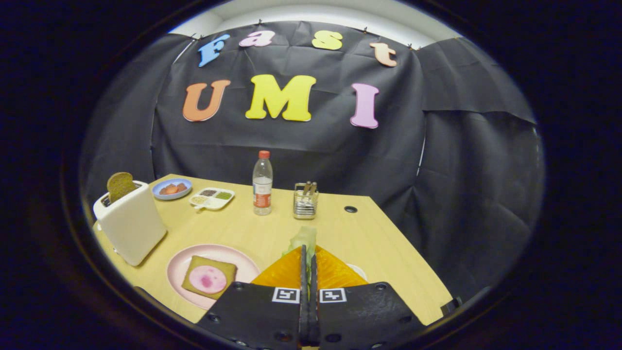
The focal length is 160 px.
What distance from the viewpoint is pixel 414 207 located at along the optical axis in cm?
81.8

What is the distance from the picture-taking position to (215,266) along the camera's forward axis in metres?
0.21

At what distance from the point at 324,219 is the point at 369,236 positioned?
168mm

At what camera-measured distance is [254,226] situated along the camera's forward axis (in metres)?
0.43

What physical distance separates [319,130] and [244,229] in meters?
0.66

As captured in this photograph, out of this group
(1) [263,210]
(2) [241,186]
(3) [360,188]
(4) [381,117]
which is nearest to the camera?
(1) [263,210]

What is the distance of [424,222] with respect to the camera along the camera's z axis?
70.9cm

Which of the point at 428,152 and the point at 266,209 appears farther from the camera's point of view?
the point at 428,152

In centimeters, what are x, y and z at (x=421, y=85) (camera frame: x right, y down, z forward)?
(70.6, -70.6, 66.3)

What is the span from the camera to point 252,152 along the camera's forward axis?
0.79 m

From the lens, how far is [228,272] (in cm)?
21.4

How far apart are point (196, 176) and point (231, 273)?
814mm

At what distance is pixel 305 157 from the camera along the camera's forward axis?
0.84 m

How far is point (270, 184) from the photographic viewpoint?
49.0 cm

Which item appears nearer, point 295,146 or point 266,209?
point 266,209

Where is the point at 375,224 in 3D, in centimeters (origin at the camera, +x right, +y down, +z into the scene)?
(22.1, 19.8, 52.6)

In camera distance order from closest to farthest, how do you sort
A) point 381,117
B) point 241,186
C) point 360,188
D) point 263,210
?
1. point 263,210
2. point 241,186
3. point 381,117
4. point 360,188

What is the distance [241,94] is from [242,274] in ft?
3.06

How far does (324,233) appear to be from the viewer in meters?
0.45

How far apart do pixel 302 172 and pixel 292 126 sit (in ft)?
0.97

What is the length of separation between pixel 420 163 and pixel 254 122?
101.4cm

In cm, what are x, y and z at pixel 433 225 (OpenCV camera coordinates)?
(65.2, 30.1, 63.8)

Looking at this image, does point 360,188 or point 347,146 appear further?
point 360,188
